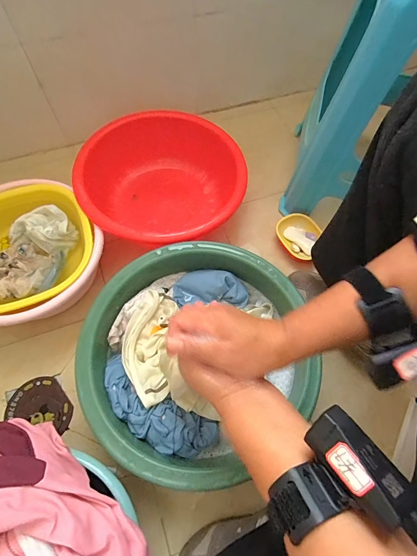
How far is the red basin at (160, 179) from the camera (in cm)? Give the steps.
Edge pixels: (71, 177), (247, 177)
True size: about 41.2 cm
Apparent size = 247 - 71 = 176 px
Focal length: about 300 px
Distance = focal length * true size / apparent size = 300 * 41.2 / 176 = 70.2 cm
